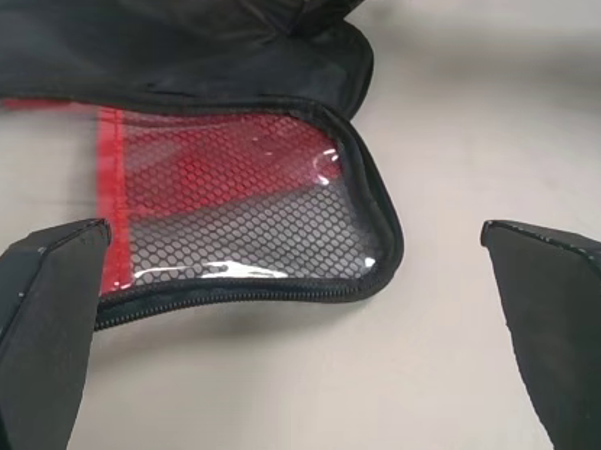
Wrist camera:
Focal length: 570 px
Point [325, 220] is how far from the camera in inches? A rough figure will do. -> 10 inches.
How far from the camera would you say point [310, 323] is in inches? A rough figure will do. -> 8 inches.
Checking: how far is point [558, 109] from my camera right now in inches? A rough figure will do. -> 13 inches.
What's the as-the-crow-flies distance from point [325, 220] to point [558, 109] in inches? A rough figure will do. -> 6 inches.
